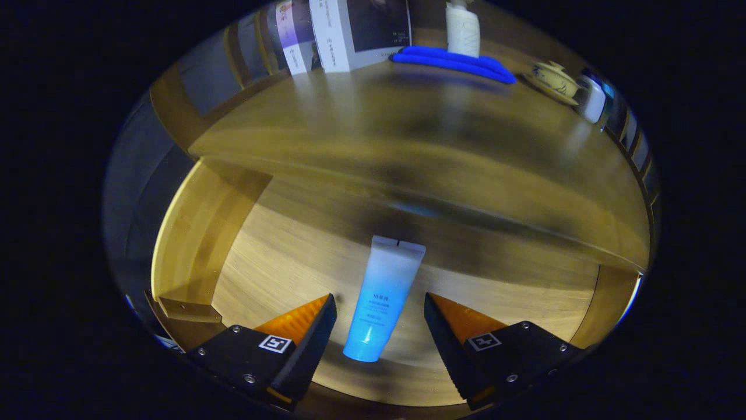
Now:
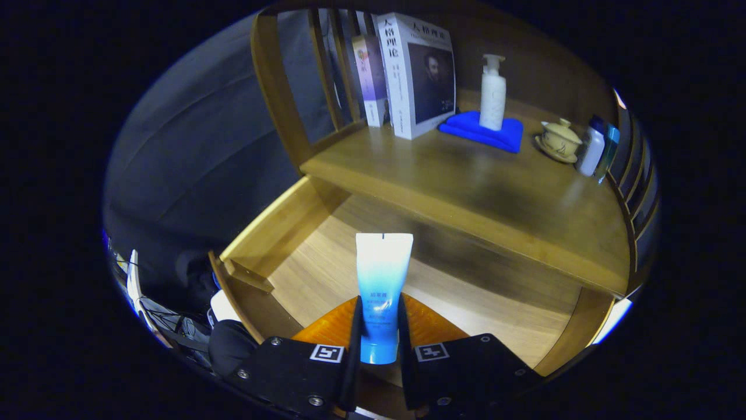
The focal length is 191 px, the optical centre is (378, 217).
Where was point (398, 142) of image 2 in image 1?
[332, 79]
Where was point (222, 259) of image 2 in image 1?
[155, 298]
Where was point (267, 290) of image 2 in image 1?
[215, 321]
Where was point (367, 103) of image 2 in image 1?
[287, 50]
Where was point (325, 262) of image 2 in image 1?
[259, 276]
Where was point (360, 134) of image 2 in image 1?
[279, 85]
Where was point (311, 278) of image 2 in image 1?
[250, 302]
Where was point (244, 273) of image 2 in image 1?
[179, 311]
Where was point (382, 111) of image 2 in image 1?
[308, 54]
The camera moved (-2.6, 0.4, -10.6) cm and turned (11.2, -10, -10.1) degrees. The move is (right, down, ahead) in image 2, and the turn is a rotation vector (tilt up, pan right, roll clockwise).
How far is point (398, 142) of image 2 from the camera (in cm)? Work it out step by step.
Same point in image 1: (332, 79)
Lens distortion: too large to triangulate
Depth by eye ≈ 26.0 cm
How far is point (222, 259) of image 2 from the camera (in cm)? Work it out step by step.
Same point in image 1: (155, 298)
Lens distortion: too large to triangulate
Depth by eye ≈ 18.0 cm
